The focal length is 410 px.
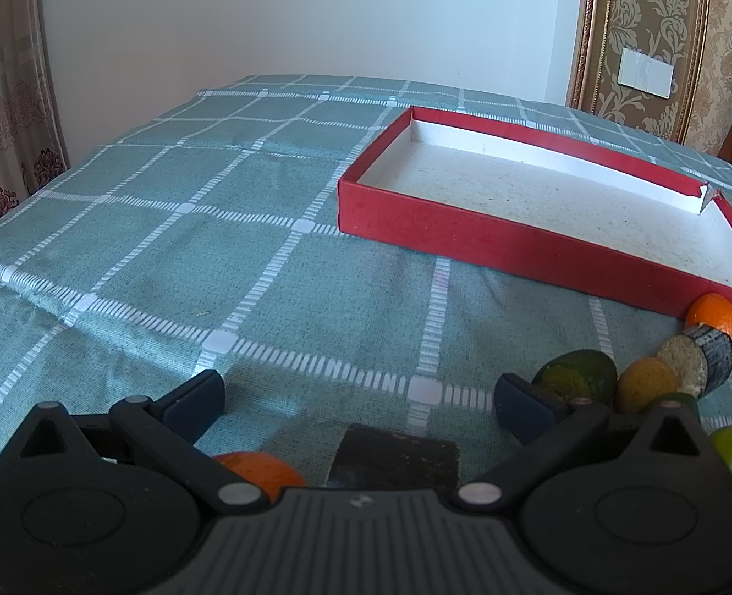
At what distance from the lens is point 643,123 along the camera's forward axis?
744 mm

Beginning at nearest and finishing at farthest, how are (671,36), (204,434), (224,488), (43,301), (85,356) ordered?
(224,488), (204,434), (85,356), (43,301), (671,36)

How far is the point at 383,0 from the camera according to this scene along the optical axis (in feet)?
2.165

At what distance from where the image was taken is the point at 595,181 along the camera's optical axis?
31.8 cm

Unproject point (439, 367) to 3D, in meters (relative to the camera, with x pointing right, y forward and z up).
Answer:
(0.030, 0.166, -0.029)

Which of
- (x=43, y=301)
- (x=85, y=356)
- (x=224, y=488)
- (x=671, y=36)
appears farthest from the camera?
(x=671, y=36)

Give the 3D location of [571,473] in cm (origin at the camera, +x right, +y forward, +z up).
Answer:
(3.7, 6.2, -3.2)

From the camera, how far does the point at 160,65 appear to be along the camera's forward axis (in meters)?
0.699

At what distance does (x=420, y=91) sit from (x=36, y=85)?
34.41 inches

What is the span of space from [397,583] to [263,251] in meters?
0.201

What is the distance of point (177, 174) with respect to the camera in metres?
0.298

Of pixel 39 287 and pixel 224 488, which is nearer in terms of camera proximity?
pixel 224 488

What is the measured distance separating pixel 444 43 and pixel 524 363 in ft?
2.582

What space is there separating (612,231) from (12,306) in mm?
399

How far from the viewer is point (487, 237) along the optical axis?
0.661ft

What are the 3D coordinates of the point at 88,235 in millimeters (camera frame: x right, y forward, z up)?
(-187, 229, 40)

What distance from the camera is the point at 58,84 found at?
67.0cm

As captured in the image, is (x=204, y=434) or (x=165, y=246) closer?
(x=204, y=434)

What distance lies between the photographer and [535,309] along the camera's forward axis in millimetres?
196

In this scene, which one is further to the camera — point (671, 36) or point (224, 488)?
point (671, 36)

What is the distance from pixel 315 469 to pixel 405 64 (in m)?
0.830

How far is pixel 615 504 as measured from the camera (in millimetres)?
51

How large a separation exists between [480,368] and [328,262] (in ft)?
0.325
